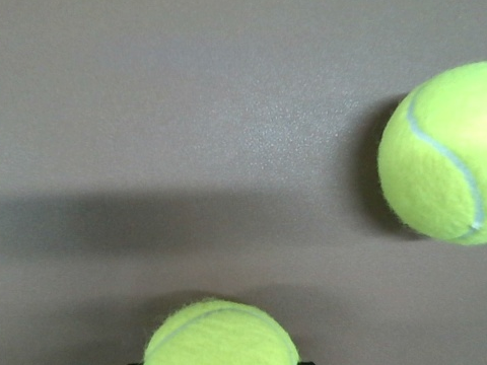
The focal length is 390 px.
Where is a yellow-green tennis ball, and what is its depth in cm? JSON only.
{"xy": [473, 160], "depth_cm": 12.5}
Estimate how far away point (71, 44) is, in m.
0.17
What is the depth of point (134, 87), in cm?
17.2
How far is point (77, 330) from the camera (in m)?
0.19
